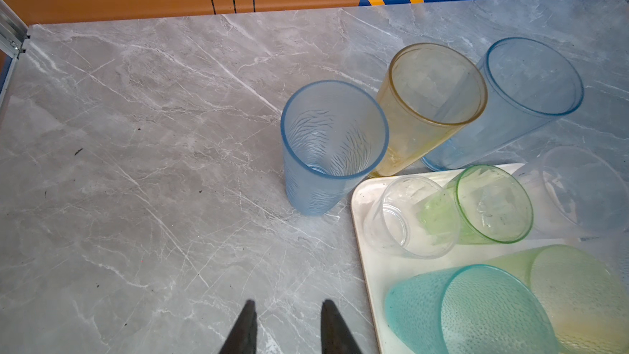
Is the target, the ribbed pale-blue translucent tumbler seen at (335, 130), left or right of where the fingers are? Right
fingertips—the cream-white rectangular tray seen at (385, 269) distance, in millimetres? 224 mm
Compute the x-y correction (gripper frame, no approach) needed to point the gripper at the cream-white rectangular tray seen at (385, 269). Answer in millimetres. 114 mm right and 129 mm down
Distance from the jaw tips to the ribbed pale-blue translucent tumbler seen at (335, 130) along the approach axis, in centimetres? 18.0 cm
